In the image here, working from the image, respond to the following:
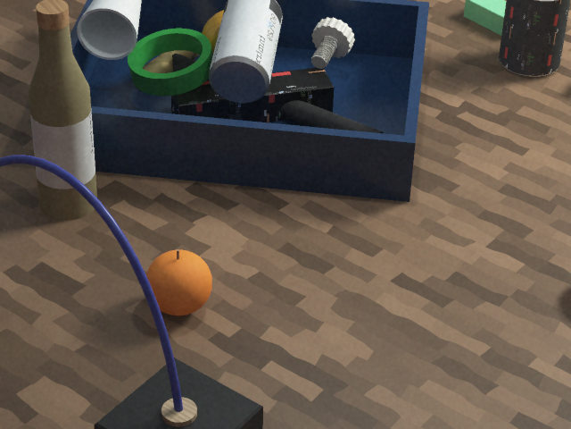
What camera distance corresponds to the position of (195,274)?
1.307 meters

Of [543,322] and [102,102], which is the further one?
[102,102]

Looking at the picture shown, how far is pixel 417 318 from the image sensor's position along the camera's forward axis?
134.3cm

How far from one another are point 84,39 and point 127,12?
0.204ft

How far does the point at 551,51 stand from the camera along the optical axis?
1.674 metres

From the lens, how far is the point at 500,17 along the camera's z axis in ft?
5.777

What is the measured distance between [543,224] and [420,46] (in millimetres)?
266

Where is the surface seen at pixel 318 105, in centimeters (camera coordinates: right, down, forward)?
(3.7, -12.4, 160.1)

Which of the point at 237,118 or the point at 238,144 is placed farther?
the point at 237,118

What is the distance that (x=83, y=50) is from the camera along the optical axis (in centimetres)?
162.2

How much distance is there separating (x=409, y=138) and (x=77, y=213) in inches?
13.76

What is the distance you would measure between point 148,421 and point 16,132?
20.43 inches

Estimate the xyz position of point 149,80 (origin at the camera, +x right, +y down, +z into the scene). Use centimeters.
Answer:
(-15.0, -14.7, 156.3)

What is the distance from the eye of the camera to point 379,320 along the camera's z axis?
52.73 inches

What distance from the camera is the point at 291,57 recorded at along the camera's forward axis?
171.2 cm

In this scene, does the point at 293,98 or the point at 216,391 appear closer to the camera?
the point at 216,391

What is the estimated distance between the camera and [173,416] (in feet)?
3.822
